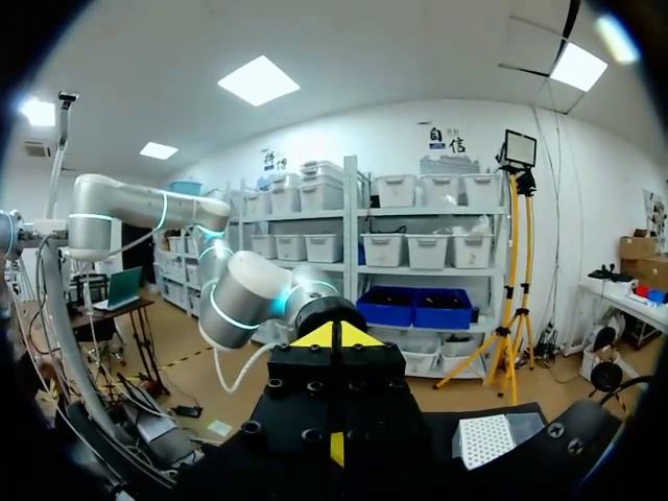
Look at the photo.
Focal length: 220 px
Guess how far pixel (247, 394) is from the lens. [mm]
1288 mm
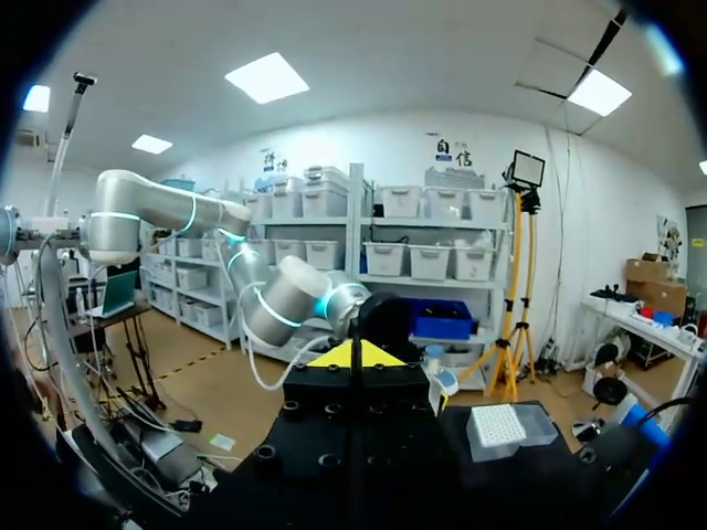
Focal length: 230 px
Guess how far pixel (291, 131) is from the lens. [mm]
2471 mm
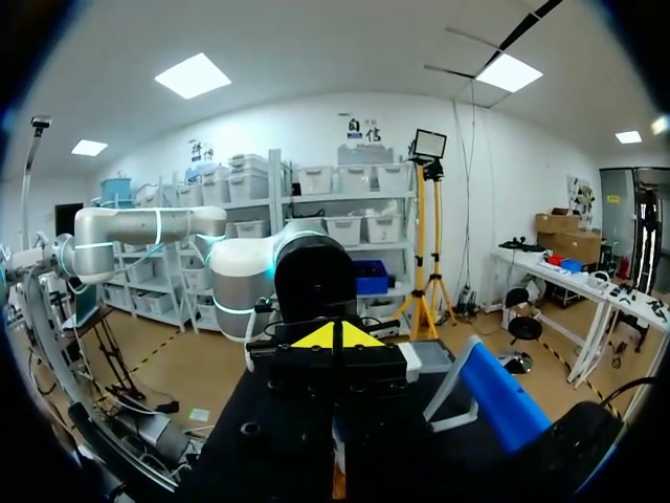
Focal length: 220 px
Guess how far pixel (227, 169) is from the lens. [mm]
1835 mm
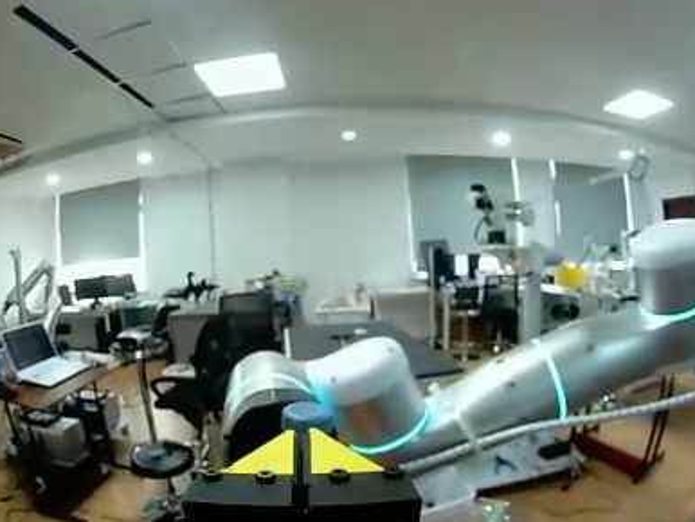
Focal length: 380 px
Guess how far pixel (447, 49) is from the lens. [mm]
2329 mm
